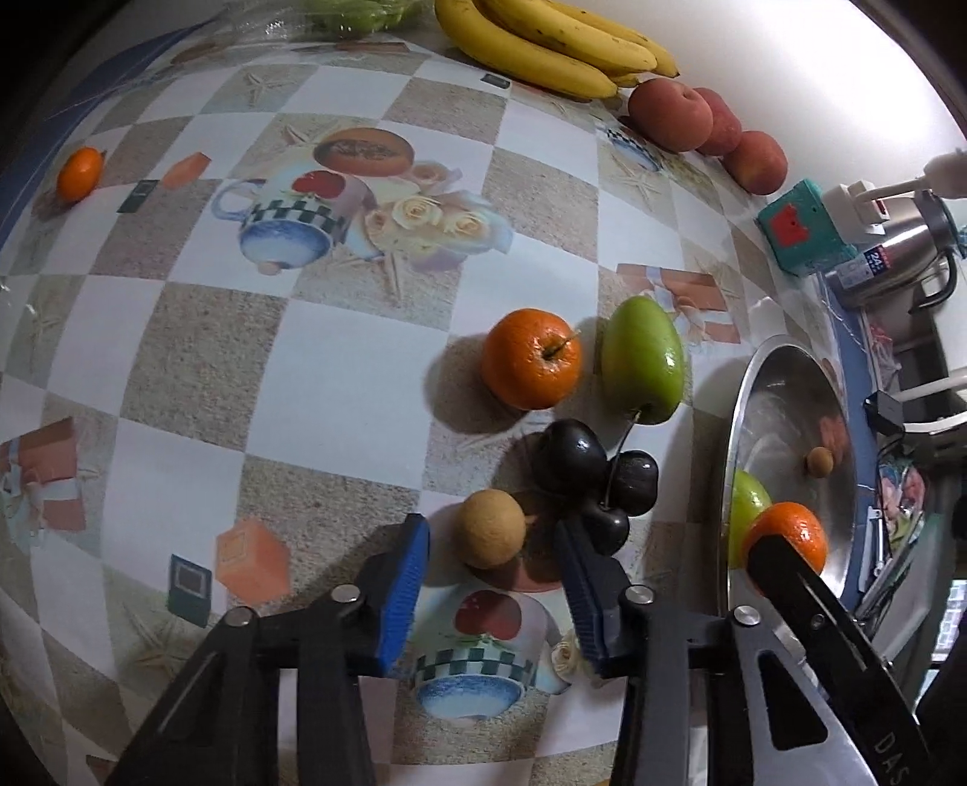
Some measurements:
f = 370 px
Q1. 1 centimetre of clearance, enough for the small round tan fruit at pixel 491,528?
A1. no

Q2. How far is the smaller green oval fruit at pixel 642,356 located from the small round tan fruit at pixel 491,528? No need to be exact. Spell it out.
A2. nine centimetres

Q3. the depth at the small round tan fruit at pixel 491,528? No need to be exact. Spell it out.
A3. eleven centimetres

